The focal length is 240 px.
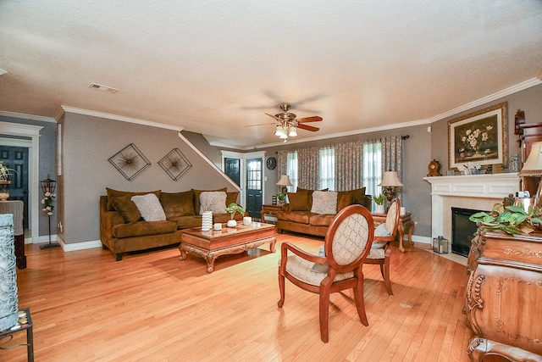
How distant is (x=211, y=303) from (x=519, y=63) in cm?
399

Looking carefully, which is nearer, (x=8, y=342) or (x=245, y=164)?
(x=8, y=342)

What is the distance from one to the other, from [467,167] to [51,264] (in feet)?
21.0

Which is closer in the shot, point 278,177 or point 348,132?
point 348,132

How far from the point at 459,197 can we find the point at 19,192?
9230mm

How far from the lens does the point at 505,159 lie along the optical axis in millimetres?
3377

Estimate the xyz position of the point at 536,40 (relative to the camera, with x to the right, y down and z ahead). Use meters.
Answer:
(2.32, -1.23, 2.14)

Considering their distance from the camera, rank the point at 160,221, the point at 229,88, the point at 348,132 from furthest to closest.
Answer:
the point at 348,132, the point at 160,221, the point at 229,88

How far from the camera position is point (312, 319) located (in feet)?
6.84

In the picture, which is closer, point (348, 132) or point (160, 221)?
point (160, 221)

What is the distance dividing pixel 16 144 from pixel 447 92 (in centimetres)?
732

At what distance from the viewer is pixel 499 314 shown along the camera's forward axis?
4.66ft

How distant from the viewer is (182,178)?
5.66m

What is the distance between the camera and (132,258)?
3732 mm

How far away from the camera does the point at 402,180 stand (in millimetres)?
5121

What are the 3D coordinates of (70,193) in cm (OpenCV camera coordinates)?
(-341, 22, 416)

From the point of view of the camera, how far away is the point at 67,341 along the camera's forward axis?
1.77 meters

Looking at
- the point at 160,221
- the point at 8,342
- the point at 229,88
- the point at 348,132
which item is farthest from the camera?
the point at 348,132

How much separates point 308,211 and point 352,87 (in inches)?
123

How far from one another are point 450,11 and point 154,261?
4.28m

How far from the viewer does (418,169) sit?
4.90 metres

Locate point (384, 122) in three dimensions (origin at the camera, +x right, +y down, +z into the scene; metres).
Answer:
(2.32, -1.20, 5.01)

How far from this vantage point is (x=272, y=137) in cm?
674
